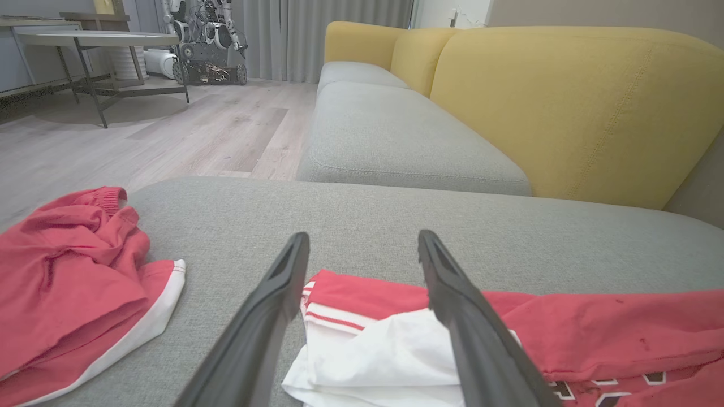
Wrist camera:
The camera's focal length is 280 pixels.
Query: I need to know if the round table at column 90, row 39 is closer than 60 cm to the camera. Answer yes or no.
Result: No
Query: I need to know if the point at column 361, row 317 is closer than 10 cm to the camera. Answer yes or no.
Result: No
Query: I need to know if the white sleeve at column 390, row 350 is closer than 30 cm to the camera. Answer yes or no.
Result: Yes
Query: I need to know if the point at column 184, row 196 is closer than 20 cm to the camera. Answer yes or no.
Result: No
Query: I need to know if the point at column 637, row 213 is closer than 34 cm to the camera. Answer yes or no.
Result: No
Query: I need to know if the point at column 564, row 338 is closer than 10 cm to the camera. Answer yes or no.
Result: No
